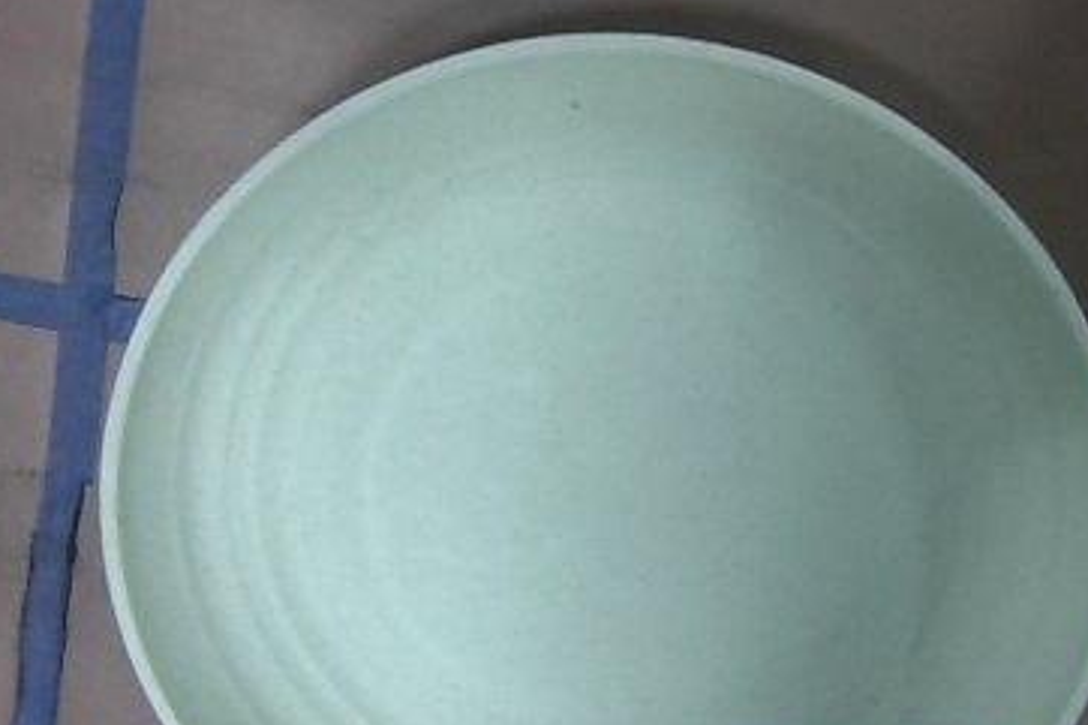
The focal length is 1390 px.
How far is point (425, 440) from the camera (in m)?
0.287
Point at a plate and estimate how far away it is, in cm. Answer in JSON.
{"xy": [605, 410], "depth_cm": 28.6}
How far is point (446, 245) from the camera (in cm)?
27.5
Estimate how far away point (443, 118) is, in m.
0.257
